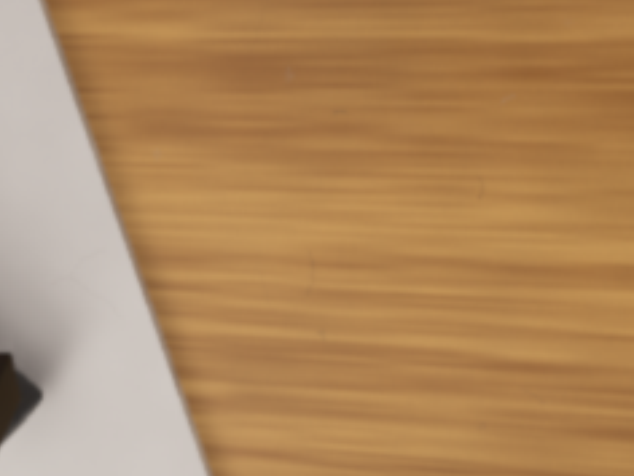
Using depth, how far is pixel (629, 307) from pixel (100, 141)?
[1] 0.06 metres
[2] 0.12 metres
2
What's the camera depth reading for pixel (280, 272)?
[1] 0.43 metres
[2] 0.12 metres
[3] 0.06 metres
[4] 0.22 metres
4
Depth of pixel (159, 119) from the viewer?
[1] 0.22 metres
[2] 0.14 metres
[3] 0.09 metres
1
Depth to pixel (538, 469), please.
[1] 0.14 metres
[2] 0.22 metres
2
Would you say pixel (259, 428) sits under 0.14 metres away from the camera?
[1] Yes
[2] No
2
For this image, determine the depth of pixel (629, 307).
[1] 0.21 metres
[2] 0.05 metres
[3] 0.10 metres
1
